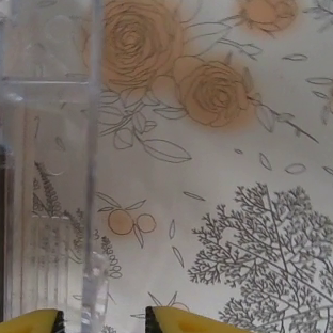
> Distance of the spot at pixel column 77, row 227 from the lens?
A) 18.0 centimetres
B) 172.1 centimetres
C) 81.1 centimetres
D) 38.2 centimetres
A
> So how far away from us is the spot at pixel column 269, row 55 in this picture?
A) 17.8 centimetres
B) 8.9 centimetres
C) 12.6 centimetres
A
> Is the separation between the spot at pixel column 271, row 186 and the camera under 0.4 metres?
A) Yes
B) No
A
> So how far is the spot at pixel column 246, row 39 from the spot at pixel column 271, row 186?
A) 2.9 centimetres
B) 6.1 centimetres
B
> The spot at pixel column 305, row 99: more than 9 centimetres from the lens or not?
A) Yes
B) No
A
